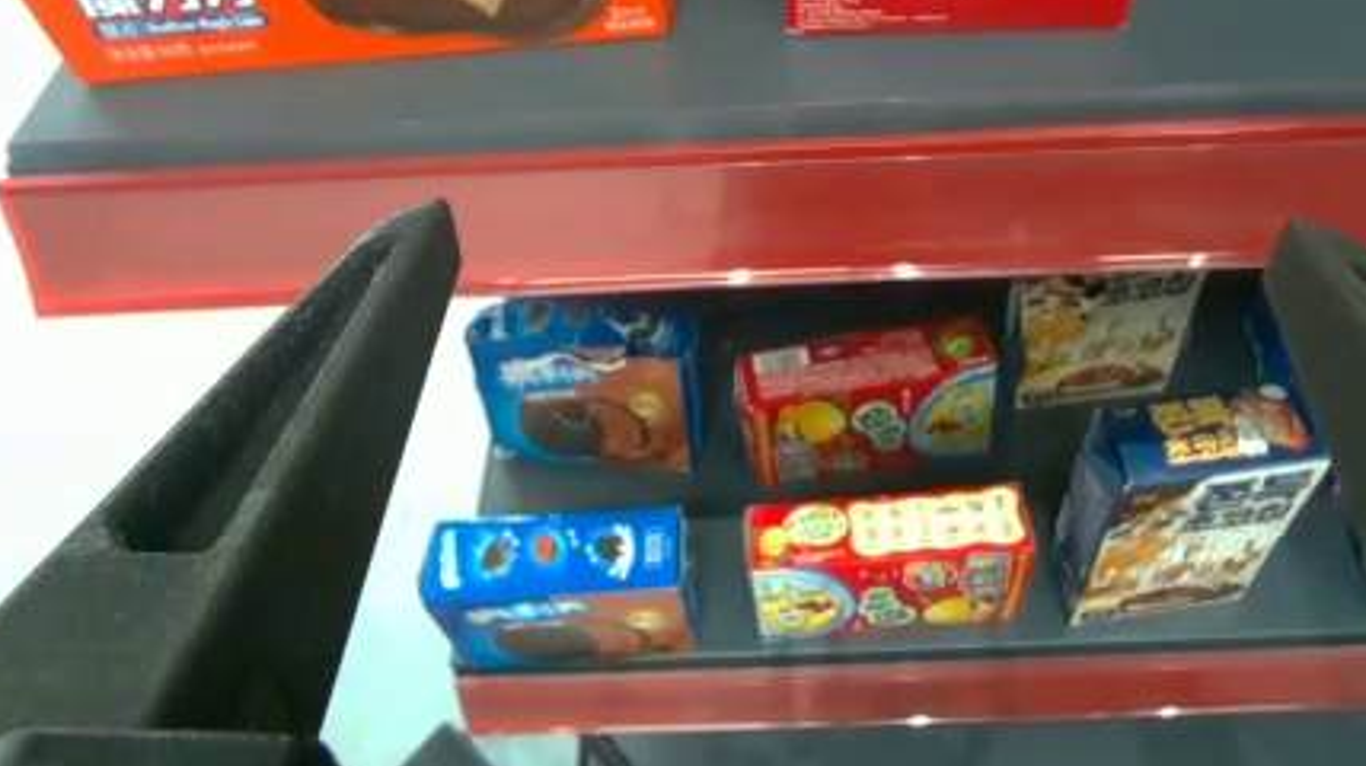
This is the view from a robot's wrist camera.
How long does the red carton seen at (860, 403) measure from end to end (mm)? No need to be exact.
Estimated 147 mm.
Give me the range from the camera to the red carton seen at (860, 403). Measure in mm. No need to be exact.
Its depth is about 609 mm.
